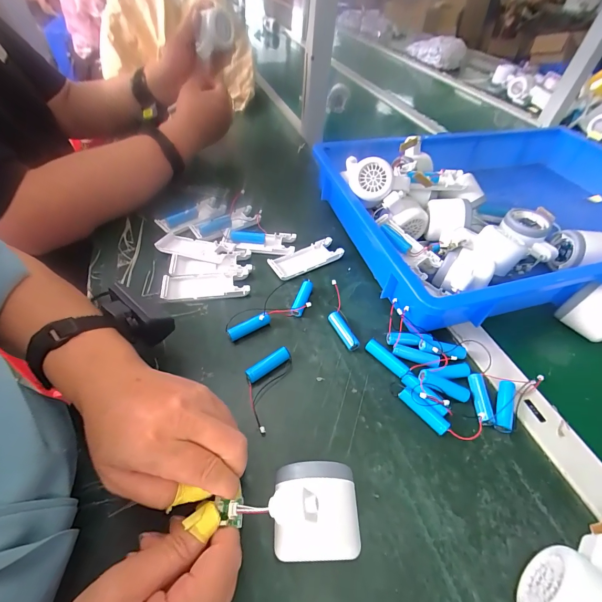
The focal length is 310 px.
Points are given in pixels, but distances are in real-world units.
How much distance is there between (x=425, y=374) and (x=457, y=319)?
0.298 feet

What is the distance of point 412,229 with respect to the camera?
1.430ft

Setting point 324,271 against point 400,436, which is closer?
point 400,436

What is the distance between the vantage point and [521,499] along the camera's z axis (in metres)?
0.260

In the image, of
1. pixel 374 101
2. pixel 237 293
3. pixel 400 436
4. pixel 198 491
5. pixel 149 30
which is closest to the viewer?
pixel 198 491

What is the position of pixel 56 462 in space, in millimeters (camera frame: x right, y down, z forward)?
(-171, 113, 214)

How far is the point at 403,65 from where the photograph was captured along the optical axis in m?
1.306

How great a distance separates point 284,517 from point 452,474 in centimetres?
16.5

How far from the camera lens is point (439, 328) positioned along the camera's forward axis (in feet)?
1.191

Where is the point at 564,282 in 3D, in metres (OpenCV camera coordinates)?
(0.284, -0.020, 0.331)

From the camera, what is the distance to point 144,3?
778mm

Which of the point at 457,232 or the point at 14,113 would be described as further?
the point at 14,113

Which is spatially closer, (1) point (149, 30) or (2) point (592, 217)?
(2) point (592, 217)

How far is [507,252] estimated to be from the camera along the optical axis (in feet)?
1.195

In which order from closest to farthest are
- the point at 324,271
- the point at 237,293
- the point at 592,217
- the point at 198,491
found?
the point at 198,491
the point at 237,293
the point at 324,271
the point at 592,217

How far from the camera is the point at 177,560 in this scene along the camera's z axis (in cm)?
17.5

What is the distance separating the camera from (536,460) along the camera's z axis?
27.9 centimetres

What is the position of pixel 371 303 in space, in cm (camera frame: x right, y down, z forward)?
(9.0, 0.3, 39.3)

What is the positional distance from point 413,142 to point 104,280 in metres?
0.513

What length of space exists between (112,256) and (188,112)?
32.4 centimetres

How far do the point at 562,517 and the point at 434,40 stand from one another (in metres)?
1.533

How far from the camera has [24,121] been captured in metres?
0.474

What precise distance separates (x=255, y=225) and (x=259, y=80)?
737 millimetres
